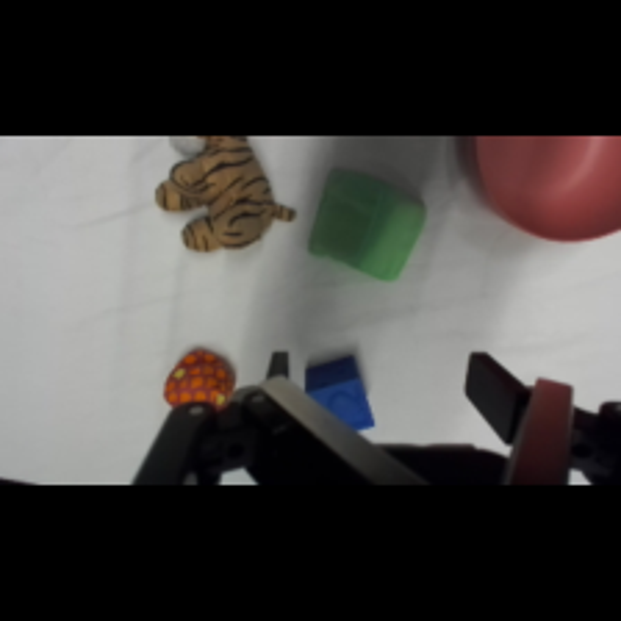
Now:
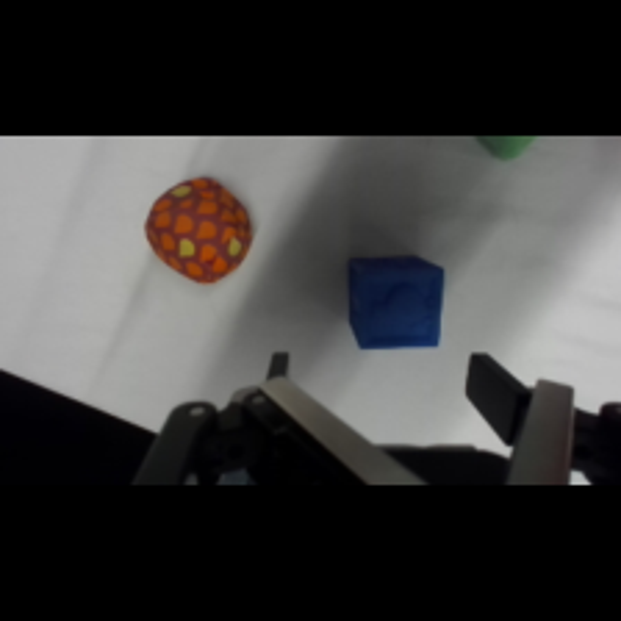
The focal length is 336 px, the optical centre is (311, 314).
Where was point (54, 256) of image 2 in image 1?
[114, 419]
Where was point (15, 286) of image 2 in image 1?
[95, 443]
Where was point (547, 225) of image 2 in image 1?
[440, 310]
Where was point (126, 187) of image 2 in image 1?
[146, 366]
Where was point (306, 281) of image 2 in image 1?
hidden
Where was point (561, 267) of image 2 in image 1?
[463, 334]
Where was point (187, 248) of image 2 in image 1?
hidden
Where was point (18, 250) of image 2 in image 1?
[92, 421]
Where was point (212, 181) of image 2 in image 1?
[197, 352]
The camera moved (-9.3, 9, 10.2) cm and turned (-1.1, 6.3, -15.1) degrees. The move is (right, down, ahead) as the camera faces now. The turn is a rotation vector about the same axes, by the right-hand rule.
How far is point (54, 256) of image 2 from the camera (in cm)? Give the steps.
In image 1: (114, 419)
Lens distortion: small
Corrected for the turn = (114, 419) rotated by (1.1, -6.3, 15.1) degrees = (40, 356)
Parallax in y = 356 - 256 = 100 px
Pixels from centre = 356 - 314 = 42 px
Depth = (focal length * move down - pixels from centre * move ahead) / parallax = (336 * 9 - 42 * 10.2) / 100 = (3024 - 428.4) / 100 = 2595.6 / 100 = 26.0 cm
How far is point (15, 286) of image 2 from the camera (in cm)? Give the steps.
In image 1: (95, 443)
Lens distortion: small
Corrected for the turn = (95, 443) rotated by (1.1, -6.3, 15.1) degrees = (12, 376)
Parallax in y = 376 - 286 = 90 px
Pixels from centre = 376 - 314 = 62 px
Depth = (focal length * move down - pixels from centre * move ahead) / parallax = (336 * 9 - 62 * 10.2) / 90 = (3024 - 632.4) / 90 = 2391.6 / 90 = 26.6 cm
